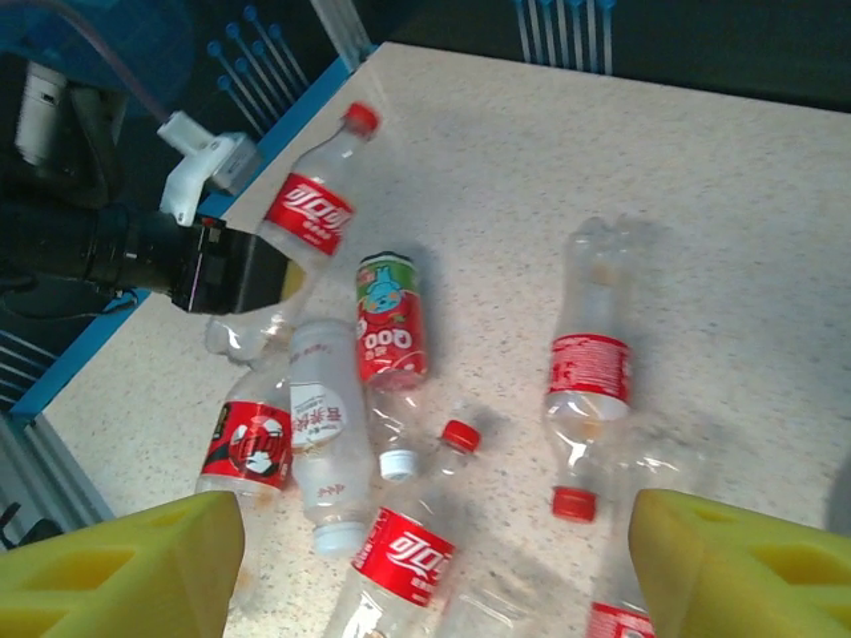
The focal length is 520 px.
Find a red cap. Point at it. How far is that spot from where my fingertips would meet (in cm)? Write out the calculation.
Where the fingertips would meet: pixel (435, 517), depth ≈ 9.3 cm
Red cap: pixel (575, 505), depth ≈ 34.5 cm
Ahead = object depth - fingertip depth = 34.5 - 9.3 = 25.2 cm
Right of the fingertips ≈ 9.7 cm
Down from the fingertips ≈ 8.6 cm
Total distance = √(ahead² + right² + down²) = √(25.2² + 9.7² + 8.6²) = 28.3 cm
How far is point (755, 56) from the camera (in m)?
0.49
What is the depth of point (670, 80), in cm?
55.9
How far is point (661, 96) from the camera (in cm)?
55.5
